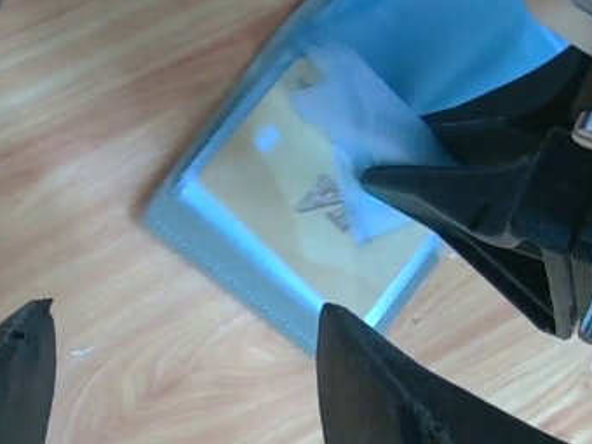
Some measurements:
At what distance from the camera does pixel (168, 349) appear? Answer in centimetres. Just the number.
25.5
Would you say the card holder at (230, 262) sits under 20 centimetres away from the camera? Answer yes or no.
No
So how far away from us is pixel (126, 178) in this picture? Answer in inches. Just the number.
9.3
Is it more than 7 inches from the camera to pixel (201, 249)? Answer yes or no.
Yes
